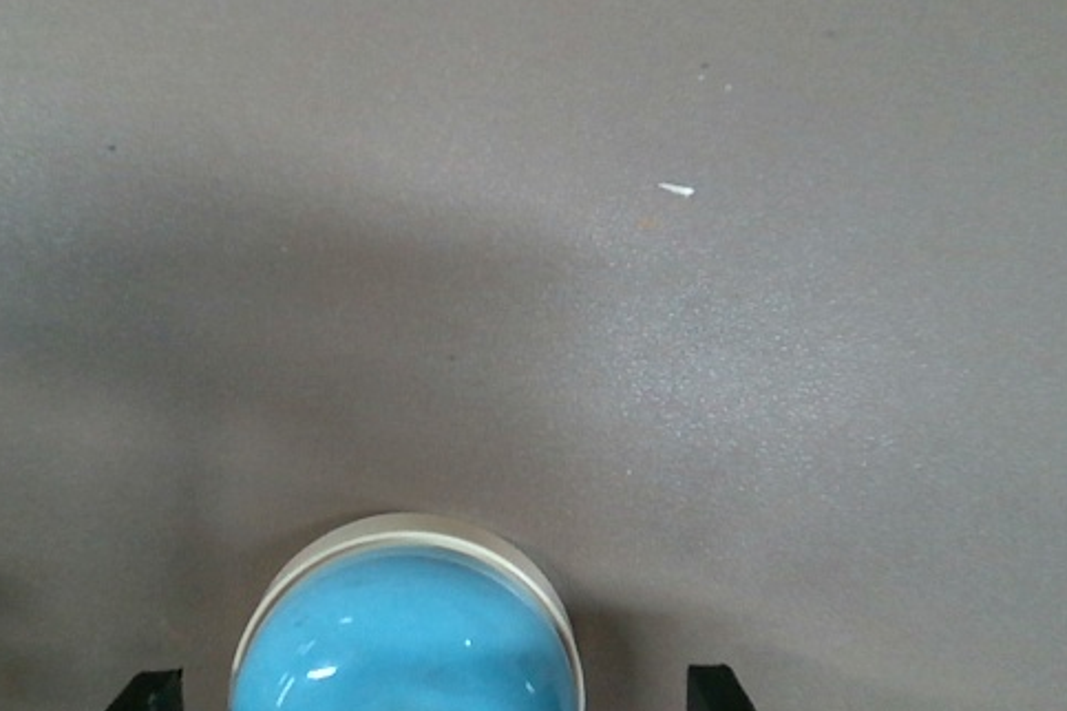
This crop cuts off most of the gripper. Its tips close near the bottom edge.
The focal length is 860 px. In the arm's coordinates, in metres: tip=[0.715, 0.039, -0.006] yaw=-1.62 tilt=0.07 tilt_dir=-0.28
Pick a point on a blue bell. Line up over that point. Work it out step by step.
Blue bell: at (409, 701)
Going straight down, the gripper lands at: (434, 683)
Offset right in the image ≈ -0.003 m
Offset up in the image ≈ 0.012 m (as if seen from straight overhead; perspective puts the point's pixel below the landing spot)
Image right, in the arm's axes = (cos(yaw), sin(yaw)) = (cos(-1.62), sin(-1.62)) = (-0.049, -0.999)
Image up, in the arm's axes = (-sin(yaw), cos(yaw)) = (0.999, -0.049)
Move = offset right · image right + offset up · image up = -0.003 · (-0.049, -0.999) + 0.012 · (0.999, -0.049) = (0.012, 0.002) m
Goal = tip + move = (0.715, 0.039) + (0.012, 0.002) = (0.727, 0.041) m
Length of the move = √(0.012² + 0.002²) = 0.012 m
Already lined up (within 0.02 m)? 0.012 < 0.02, so yes
